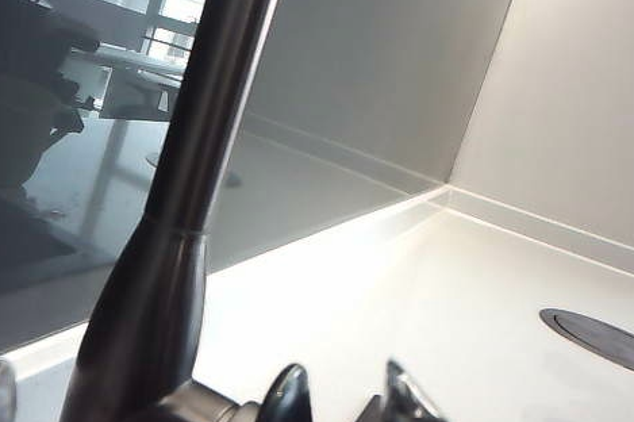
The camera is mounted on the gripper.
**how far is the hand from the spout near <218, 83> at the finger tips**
12.4 cm

